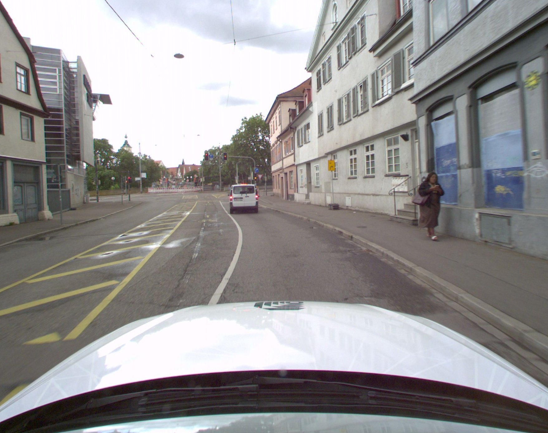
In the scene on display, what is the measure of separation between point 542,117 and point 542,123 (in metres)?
0.09

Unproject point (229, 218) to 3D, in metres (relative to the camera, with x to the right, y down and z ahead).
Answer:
(-2.33, 0.10, 15.93)

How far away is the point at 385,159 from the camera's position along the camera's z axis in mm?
13179

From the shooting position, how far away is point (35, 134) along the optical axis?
59.3 ft

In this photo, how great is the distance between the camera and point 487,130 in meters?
6.23

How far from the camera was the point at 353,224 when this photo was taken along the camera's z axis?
428 inches

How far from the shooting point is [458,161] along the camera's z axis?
275 inches

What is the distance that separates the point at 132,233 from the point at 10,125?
1156 centimetres

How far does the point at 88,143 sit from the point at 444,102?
37.5 metres

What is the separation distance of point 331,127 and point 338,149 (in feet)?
5.65

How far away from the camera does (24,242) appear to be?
11095 millimetres

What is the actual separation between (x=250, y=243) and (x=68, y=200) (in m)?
27.3

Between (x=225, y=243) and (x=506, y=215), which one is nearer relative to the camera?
(x=506, y=215)

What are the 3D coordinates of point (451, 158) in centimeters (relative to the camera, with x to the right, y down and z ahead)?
(454, -146, 757)

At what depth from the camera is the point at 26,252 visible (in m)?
8.87

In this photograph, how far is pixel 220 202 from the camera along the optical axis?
32629mm

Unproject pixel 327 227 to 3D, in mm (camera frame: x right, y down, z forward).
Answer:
(2012, 389, 11357)

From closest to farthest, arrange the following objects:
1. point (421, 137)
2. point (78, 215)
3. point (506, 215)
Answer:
point (506, 215) < point (421, 137) < point (78, 215)

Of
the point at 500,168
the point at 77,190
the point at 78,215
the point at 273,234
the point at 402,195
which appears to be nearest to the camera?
the point at 500,168

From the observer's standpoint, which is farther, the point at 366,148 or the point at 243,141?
the point at 243,141

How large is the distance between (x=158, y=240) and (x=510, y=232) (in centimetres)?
918

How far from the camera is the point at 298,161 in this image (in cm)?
2699

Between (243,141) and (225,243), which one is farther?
(243,141)
